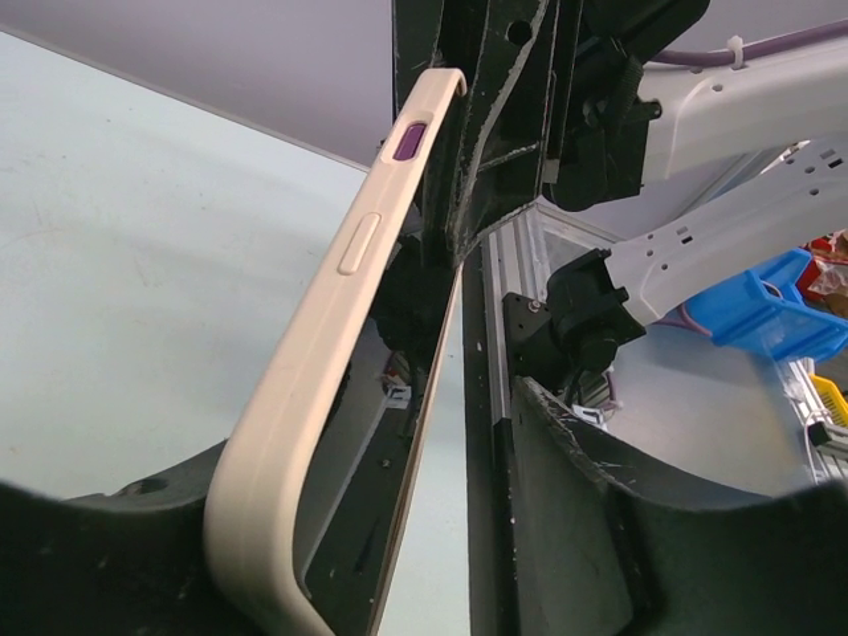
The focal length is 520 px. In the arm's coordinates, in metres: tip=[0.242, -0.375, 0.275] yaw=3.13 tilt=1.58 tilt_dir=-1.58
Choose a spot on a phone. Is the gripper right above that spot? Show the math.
Phone: at (322, 394)
Spot straight below the gripper: (265, 586)
Gap right in the image ≈ -0.037 m (as if seen from straight overhead; perspective puts the point's pixel right of the landing spot)
Gap up in the image ≈ -0.044 m (as if seen from straight overhead; perspective puts the point's pixel above the landing spot)
Image right, in the arm's axes = (cos(yaw), sin(yaw)) = (cos(3.13), sin(3.13)) = (-1.000, 0.012)
Image up, in the arm's axes = (-sin(yaw), cos(yaw)) = (-0.012, -1.000)
Move = gap right · image right + gap up · image up = -0.037 · (-1.000, 0.012) + (-0.044) · (-0.012, -1.000) = (0.038, 0.044) m
New position = tip + move = (0.242, -0.375) + (0.038, 0.044) = (0.280, -0.331) m
Distance to move = √(0.038² + 0.044²) = 0.058 m
Lined up (within 0.02 m)? 0.058 ≥ 0.02, so no
